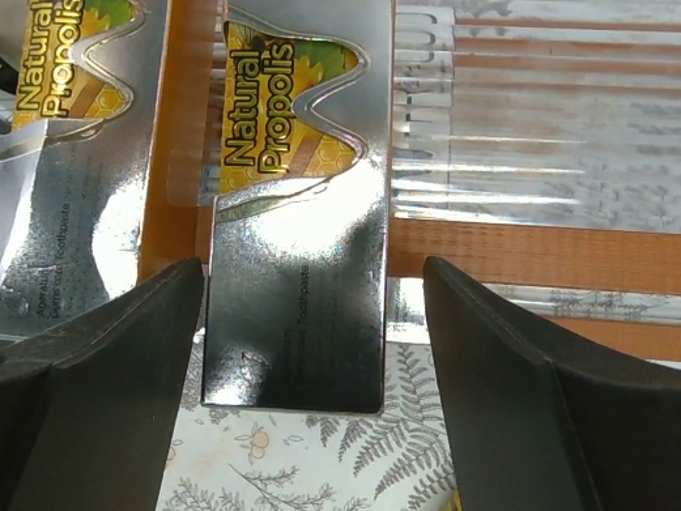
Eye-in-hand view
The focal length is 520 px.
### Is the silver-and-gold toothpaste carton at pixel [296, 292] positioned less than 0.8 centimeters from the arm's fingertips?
No.

